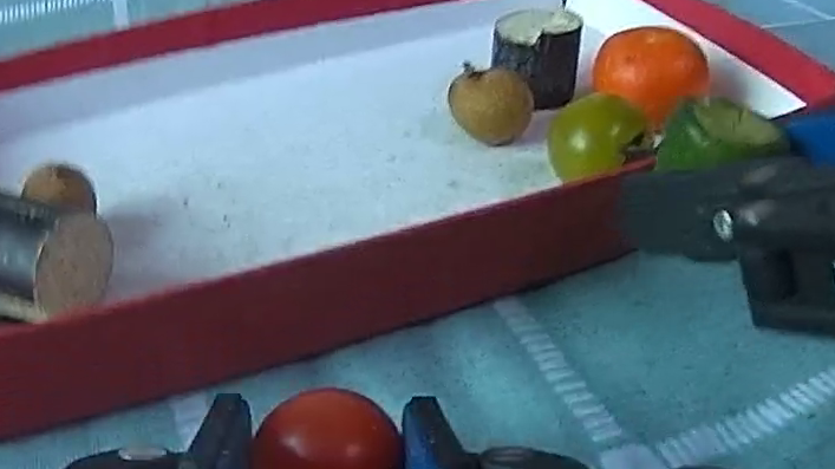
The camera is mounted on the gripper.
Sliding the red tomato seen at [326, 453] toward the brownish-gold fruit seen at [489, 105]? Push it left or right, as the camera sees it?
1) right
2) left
1
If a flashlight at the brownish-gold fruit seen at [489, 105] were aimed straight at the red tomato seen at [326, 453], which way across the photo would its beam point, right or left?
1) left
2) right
1
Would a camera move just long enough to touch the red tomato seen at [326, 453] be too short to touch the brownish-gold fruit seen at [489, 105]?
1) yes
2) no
1
